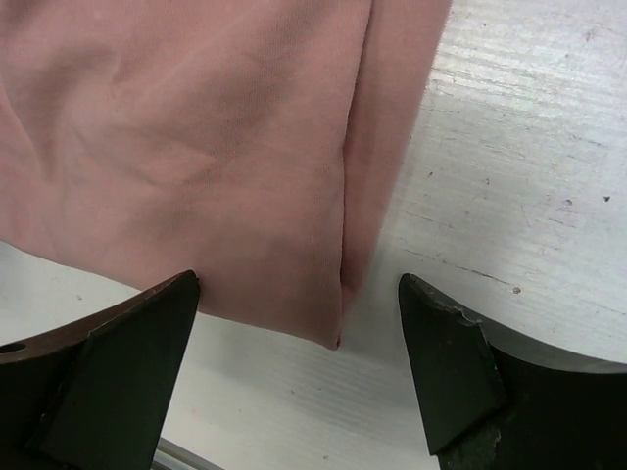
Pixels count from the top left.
Q1. hmm, the pink cloth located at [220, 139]... left of my hand or right? Answer in a sentence.
A1. The side of the gripper that the pink cloth is on is the left.

Q2. how far do the fingers have to go forward to get to the pink cloth
Use mm. Answer in a sentence.
A2. Only counting the approach direction, the pink cloth is forward of the fingertip plane by 32 mm.

